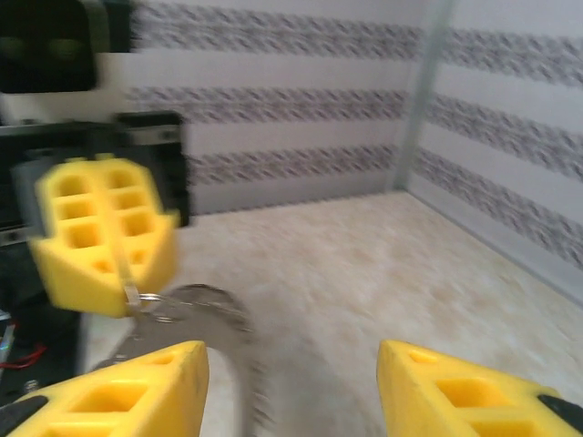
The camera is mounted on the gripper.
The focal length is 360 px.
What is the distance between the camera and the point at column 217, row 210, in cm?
approx. 81.5 centimeters
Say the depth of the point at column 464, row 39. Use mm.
approx. 760 millimeters
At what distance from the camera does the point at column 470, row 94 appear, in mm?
approx. 759 millimeters
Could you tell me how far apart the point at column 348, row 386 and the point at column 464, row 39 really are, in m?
approx. 0.743 meters
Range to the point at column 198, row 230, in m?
approx. 0.679 meters
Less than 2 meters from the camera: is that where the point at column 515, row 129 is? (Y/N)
Y
